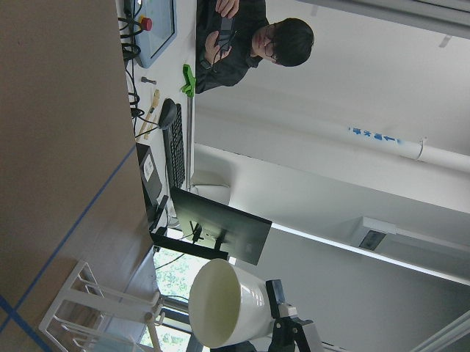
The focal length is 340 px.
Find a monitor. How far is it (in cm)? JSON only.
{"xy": [230, 230], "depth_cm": 111.3}
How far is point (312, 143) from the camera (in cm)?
253.5
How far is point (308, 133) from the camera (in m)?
2.557
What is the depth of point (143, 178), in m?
0.964
